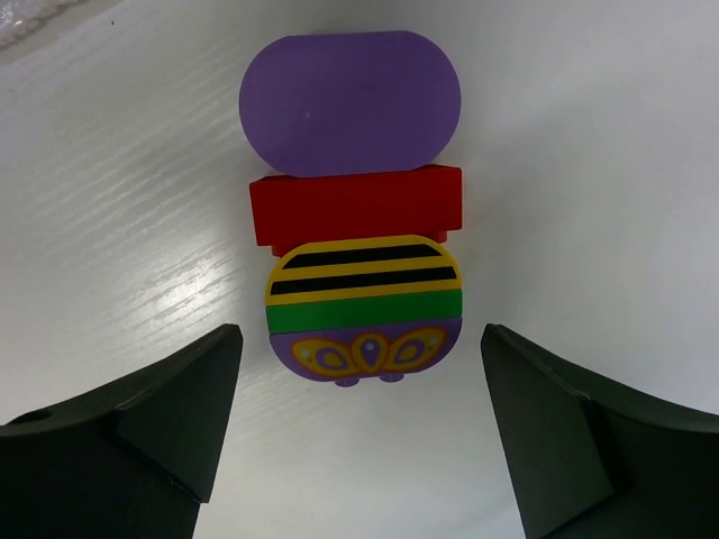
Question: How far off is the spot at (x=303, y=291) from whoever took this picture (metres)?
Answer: The spot at (x=303, y=291) appears at a camera distance of 0.138 m.

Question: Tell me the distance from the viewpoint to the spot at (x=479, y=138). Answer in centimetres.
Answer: Looking through the camera, the spot at (x=479, y=138) is about 16.0 cm away.

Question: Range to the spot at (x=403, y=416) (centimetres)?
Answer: The spot at (x=403, y=416) is at a depth of 18.7 cm.

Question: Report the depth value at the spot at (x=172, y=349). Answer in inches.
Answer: The spot at (x=172, y=349) is at a depth of 6.7 in.

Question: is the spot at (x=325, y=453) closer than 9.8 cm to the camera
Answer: no

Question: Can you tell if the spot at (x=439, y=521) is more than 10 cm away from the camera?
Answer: yes

